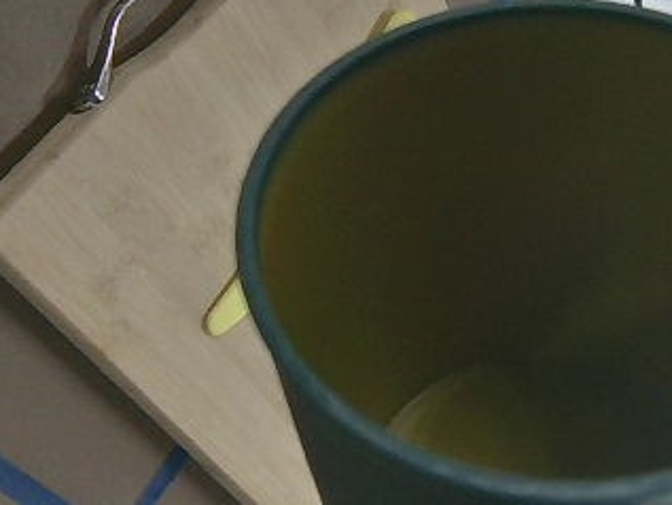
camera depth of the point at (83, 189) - 37.0 cm.
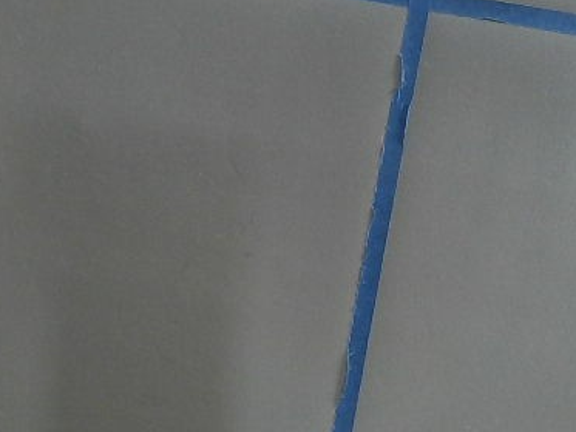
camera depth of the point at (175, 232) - 36.4 cm.
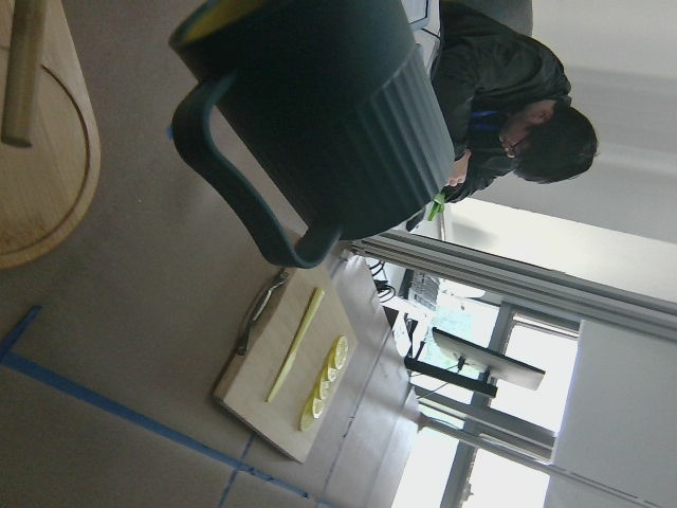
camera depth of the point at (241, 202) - 16.7 cm.
